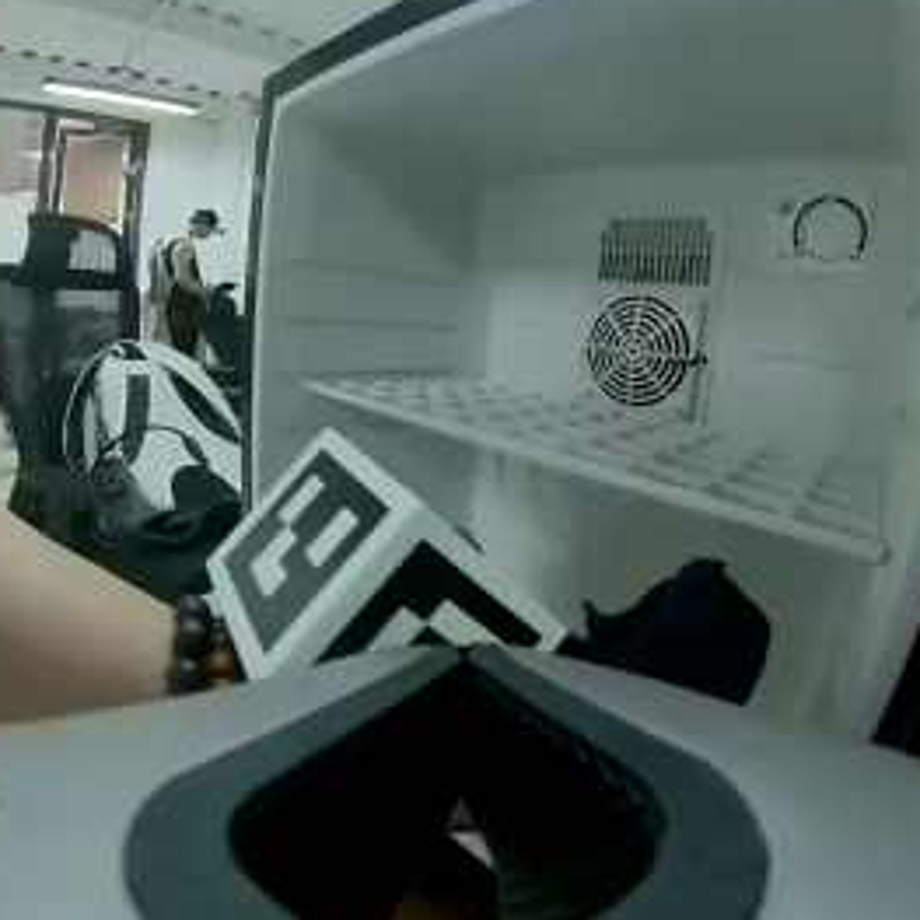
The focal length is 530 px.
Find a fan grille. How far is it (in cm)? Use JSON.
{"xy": [641, 351], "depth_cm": 37.1}
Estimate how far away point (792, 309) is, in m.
0.305
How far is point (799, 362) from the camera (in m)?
0.303
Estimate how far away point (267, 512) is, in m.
0.161
